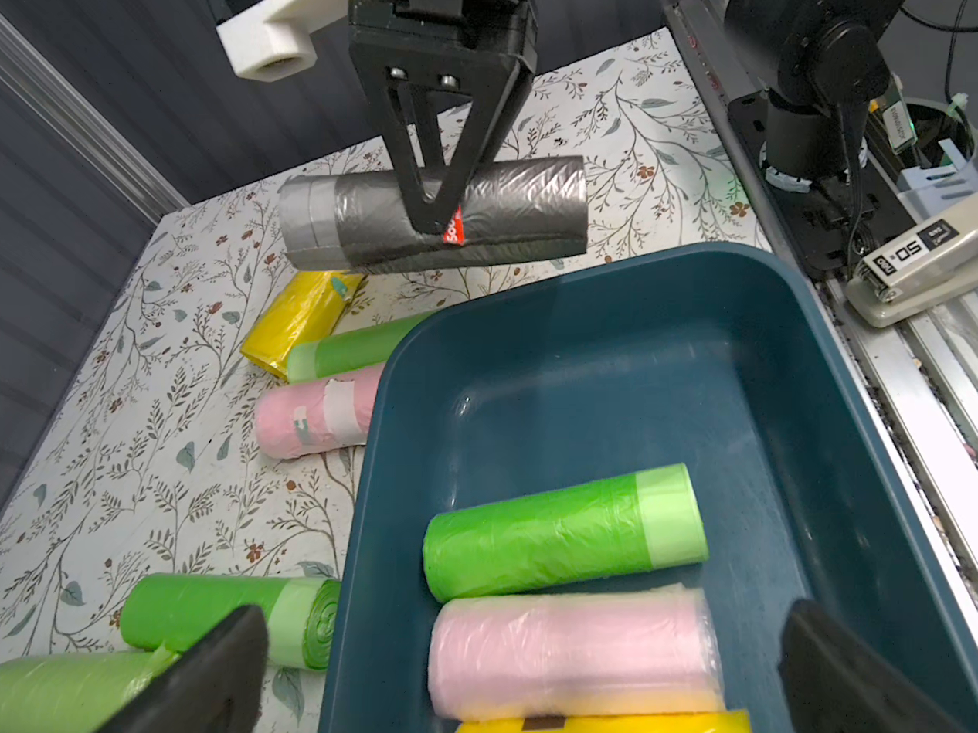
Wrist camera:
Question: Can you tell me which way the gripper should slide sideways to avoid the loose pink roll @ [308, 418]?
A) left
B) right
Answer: B

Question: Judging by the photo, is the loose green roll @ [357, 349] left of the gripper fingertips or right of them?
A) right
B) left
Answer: B

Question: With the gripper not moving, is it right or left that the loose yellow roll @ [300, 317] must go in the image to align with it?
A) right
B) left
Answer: A

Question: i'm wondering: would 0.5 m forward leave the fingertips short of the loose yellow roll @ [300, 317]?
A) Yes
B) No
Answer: B

